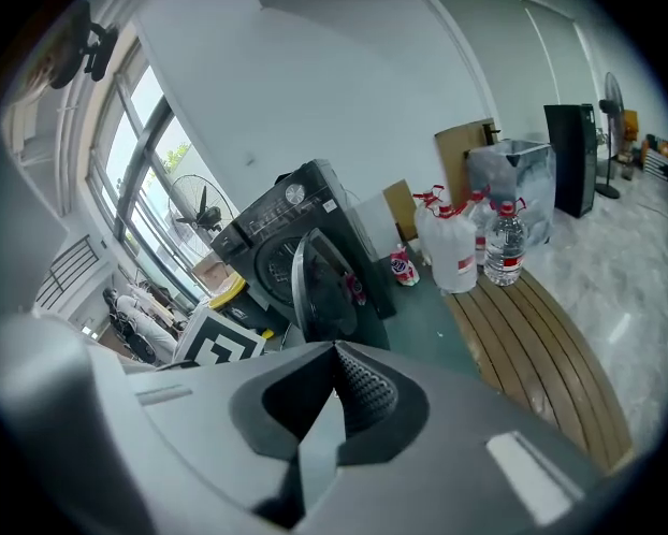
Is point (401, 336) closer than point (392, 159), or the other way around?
point (401, 336)

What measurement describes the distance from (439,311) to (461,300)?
7.57 inches

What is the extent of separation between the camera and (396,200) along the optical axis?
1169 millimetres

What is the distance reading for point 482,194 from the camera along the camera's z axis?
748mm

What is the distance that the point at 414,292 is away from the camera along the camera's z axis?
0.926m

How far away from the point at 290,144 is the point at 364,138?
55.4 centimetres

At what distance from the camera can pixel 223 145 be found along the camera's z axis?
1010 millimetres

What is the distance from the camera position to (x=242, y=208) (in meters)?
1.329

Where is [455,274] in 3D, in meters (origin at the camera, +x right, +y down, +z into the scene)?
(0.669, 0.041, 0.769)

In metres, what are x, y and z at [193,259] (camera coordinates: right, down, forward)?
(-2.255, -0.119, 2.154)

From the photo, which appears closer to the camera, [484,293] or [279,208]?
[279,208]

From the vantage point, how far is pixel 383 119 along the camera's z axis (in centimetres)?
88.8

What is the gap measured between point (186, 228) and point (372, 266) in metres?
2.618

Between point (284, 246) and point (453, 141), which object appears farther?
point (453, 141)

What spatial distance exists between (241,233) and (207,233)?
930mm

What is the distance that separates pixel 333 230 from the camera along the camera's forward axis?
0.588 m

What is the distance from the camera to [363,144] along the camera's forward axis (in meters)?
1.007

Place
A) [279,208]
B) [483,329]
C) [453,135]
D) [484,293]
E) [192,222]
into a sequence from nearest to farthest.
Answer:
1. [279,208]
2. [483,329]
3. [484,293]
4. [453,135]
5. [192,222]

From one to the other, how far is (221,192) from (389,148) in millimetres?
1475

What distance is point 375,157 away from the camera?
1.053 metres

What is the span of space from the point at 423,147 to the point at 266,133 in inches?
47.21

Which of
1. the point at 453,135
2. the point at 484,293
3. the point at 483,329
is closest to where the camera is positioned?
the point at 483,329

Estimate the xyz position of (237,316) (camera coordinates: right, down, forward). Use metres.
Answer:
(-0.726, 0.371, 1.107)
